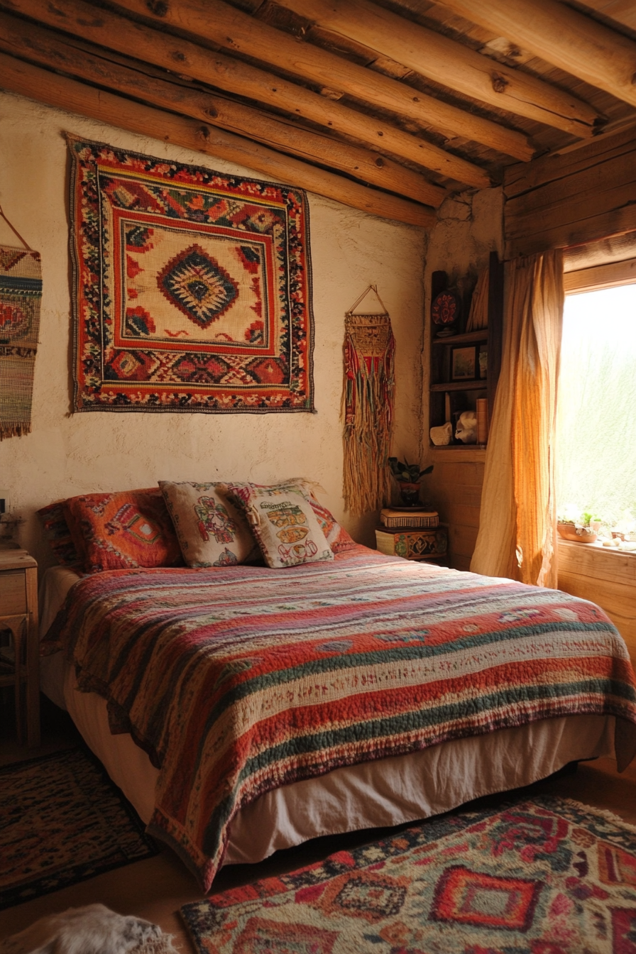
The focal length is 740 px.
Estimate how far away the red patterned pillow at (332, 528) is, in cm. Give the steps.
Edge pixels: (310, 499), (349, 549)
Real size ≈ 31.2 cm
Apparent size = sqrt((349 - 310)^2 + (549 - 499)^2) = 63 px
Depth = focal length * real size / apparent size = 740 * 31.2 / 63 = 366.5 cm
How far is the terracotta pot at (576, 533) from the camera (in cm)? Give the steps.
Edge pixels: (557, 530), (596, 536)
Real size ≈ 18.5 cm
Apparent size = sqrt((596 - 557)^2 + (536 - 530)^2) = 39 px
Depth = focal length * real size / apparent size = 740 * 18.5 / 39 = 351.0 cm
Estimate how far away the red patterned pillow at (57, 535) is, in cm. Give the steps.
Edge pixels: (61, 500), (80, 570)
Real size ≈ 31.1 cm
Apparent size = sqrt((80 - 61)^2 + (570 - 500)^2) = 73 px
Depth = focal length * real size / apparent size = 740 * 31.1 / 73 = 315.3 cm
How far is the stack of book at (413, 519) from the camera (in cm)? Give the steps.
Edge pixels: (380, 518), (438, 518)
Real size ≈ 31.5 cm
Apparent size = 438 - 380 = 58 px
Depth = focal length * real size / apparent size = 740 * 31.5 / 58 = 401.9 cm
